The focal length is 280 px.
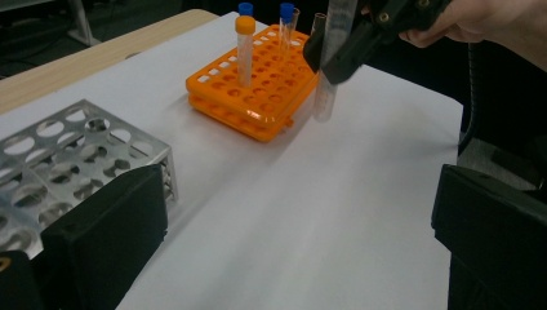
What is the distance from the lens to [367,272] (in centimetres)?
26.1

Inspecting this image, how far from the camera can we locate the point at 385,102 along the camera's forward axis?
462mm

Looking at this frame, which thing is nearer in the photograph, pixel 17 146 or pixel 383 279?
pixel 17 146

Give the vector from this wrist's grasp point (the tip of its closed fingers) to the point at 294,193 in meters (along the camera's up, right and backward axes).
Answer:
(-0.037, 0.014, -0.196)

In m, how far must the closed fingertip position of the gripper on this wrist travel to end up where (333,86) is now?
0.12

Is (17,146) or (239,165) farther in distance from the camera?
(239,165)

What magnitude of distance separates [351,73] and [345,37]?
2.4cm

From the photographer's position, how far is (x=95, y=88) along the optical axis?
0.37 meters

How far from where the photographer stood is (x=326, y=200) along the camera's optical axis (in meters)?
0.31

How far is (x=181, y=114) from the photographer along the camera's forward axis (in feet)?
1.20

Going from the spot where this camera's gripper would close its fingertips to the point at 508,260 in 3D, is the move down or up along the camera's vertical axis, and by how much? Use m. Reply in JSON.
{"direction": "down", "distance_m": 0.017}

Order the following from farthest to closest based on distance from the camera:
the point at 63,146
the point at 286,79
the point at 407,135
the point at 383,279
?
the point at 407,135
the point at 286,79
the point at 383,279
the point at 63,146

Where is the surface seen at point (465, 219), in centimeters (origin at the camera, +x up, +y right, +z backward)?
(-1.7, 5.0, -7.2)

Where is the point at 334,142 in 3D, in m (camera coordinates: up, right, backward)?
(0.016, 0.084, -0.377)

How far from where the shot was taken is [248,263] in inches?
9.83

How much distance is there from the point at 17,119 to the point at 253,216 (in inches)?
11.43

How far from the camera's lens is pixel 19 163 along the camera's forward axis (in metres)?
0.20

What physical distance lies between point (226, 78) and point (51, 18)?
6.725 ft

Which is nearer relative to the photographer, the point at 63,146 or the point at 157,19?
the point at 63,146

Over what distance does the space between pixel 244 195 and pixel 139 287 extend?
0.12 m

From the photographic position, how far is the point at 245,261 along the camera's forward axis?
250 mm

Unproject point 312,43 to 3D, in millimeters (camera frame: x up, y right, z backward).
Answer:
(77, 28, -193)

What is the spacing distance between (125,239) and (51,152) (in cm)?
19.1

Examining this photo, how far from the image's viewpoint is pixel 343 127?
0.40 m

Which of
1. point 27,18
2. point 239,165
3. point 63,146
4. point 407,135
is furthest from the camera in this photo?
point 27,18

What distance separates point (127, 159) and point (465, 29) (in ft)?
0.94

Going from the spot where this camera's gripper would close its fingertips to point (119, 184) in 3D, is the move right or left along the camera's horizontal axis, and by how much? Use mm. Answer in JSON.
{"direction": "left", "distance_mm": 49}
